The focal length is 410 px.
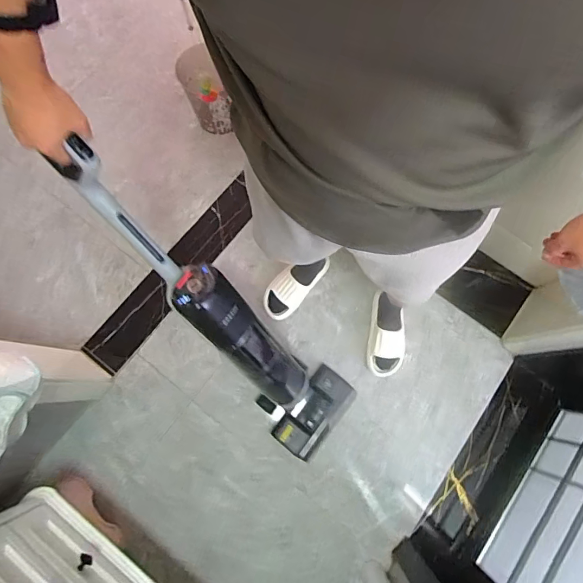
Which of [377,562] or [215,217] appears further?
[215,217]

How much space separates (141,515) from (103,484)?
0.161m

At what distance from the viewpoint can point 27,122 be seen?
54.4 cm

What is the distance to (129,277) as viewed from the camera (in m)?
1.586

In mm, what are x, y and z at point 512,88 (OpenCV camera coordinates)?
(124, -114, 219)

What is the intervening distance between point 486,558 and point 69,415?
1366 mm

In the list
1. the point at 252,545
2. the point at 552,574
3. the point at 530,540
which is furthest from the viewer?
the point at 252,545

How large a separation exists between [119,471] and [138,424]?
169 millimetres

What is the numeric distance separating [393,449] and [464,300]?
57.5cm

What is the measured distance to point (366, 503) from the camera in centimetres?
139.1

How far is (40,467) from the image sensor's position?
1.418m

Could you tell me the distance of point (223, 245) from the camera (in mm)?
1573

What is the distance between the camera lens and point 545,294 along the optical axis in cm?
144.2

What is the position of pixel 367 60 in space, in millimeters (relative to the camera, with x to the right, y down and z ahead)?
(47, -143, 244)

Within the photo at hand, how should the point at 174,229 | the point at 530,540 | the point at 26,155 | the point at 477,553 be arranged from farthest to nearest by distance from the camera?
the point at 26,155, the point at 174,229, the point at 477,553, the point at 530,540

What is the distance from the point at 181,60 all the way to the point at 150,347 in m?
1.043

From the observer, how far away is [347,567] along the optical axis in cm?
134.2

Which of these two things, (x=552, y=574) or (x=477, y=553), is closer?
(x=552, y=574)

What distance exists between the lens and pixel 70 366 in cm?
147.8

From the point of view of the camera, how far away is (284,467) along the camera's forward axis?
4.665ft

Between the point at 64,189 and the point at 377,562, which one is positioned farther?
the point at 64,189

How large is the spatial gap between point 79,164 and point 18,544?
81.9 cm

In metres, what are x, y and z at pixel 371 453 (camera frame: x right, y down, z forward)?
(0.268, 0.535, 1.418)
